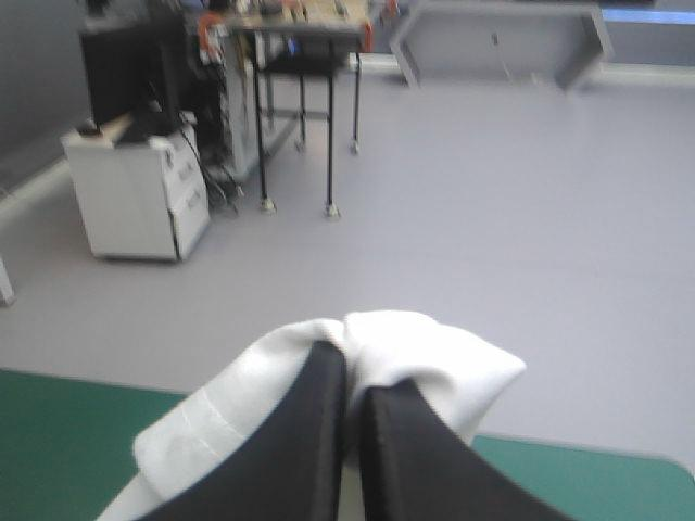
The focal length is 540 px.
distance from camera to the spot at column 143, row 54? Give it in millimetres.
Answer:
1944
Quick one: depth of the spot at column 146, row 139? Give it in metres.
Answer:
2.07
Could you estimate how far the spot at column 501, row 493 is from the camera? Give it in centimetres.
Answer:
7
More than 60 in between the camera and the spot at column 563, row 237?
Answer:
Yes.
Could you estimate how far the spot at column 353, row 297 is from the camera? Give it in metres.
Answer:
2.04
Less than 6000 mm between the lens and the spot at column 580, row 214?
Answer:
Yes.
